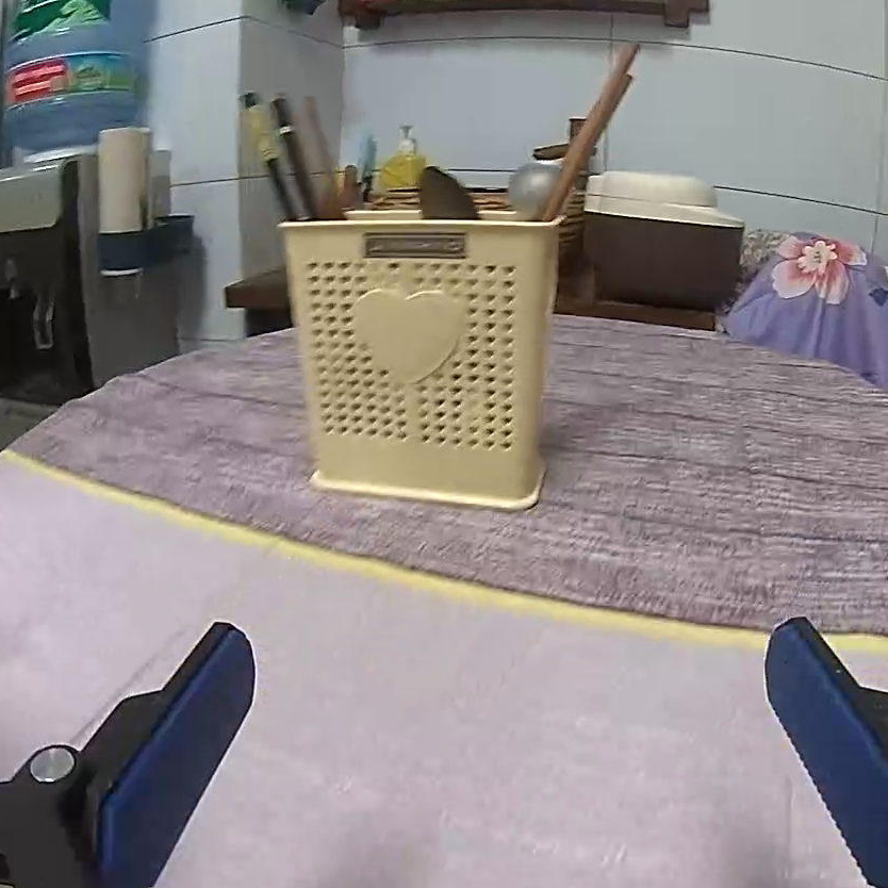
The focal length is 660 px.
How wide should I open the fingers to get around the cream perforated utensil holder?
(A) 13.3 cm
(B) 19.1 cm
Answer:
A
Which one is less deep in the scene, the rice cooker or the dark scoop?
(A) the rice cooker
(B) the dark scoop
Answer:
B
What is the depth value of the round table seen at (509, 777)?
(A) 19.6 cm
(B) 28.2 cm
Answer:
A
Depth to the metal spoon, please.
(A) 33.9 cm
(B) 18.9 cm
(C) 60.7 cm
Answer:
A
